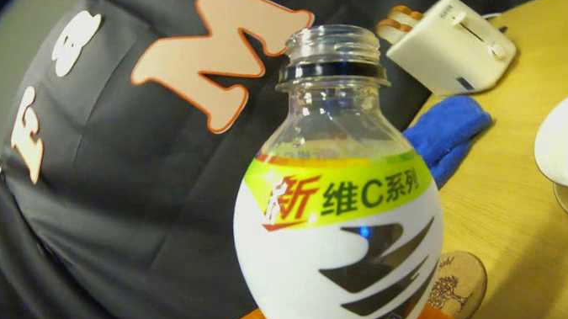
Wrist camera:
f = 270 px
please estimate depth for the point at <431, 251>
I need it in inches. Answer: 2.5 in from the camera.
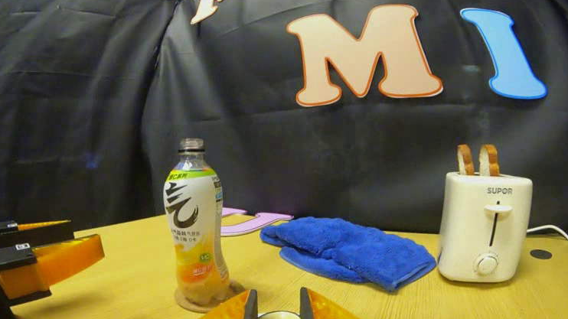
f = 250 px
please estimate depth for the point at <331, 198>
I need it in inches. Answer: 26.8 in from the camera.
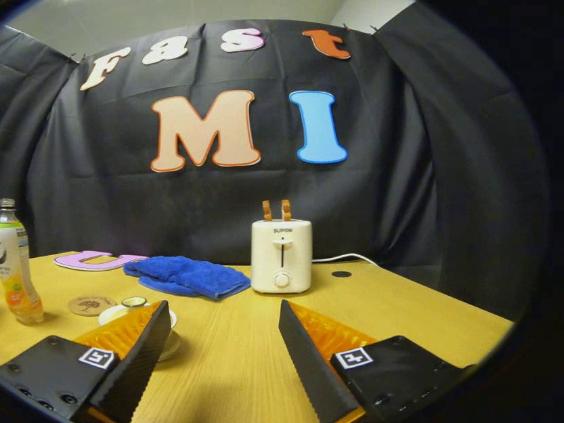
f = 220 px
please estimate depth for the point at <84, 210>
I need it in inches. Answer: 25.3 in from the camera.
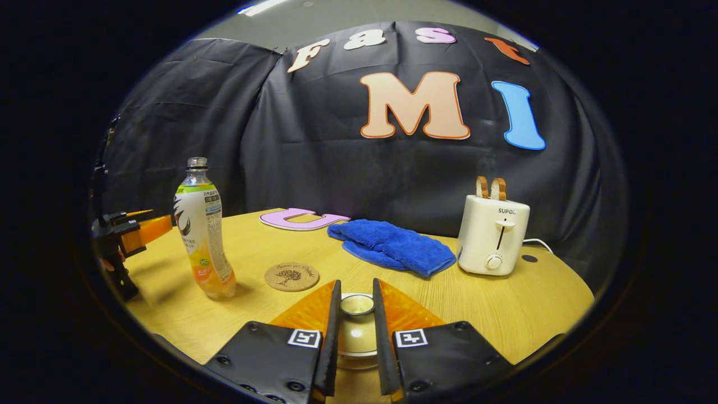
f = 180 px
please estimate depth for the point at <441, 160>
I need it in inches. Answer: 21.0 in from the camera.
